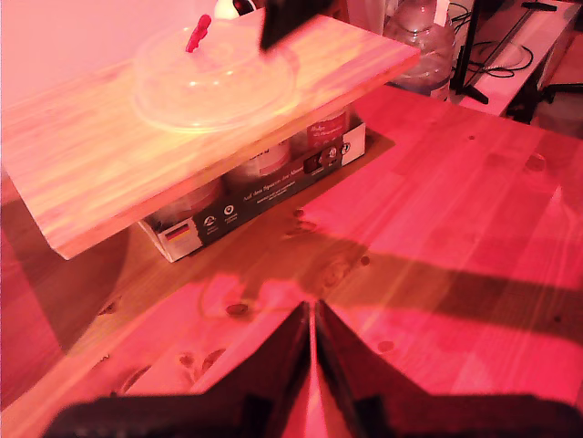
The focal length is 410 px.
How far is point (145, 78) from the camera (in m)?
0.464
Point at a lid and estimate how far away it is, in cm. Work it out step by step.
Position in the image: (217, 87)
Edges: (135, 95), (286, 59)
Size in pixels = sqrt((286 - 135)^2 + (95 - 59)^2) = 155 px
True size: about 18.3 cm
Distance from the camera = focal length * true size / size in pixels = 410 * 18.3 / 155 = 48.4 cm
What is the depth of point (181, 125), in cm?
43.3
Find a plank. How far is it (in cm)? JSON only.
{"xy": [89, 169], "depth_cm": 39.4}
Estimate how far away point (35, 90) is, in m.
0.615
